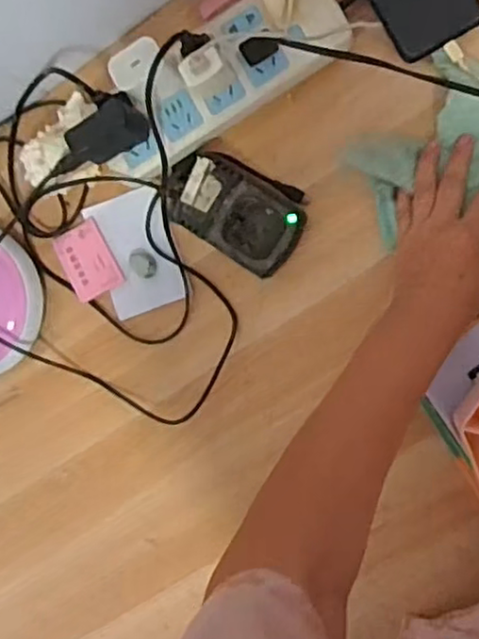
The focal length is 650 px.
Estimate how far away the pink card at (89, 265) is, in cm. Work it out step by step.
Edge pixels: (70, 230), (104, 294)
Actual size ≈ 6.5 cm
Size in pixels = √((104 − 70)² + (294 − 230)²) = 72 px
Depth = focal length × actual size / size in pixels = 650 × 6.5 / 72 = 58.7 cm
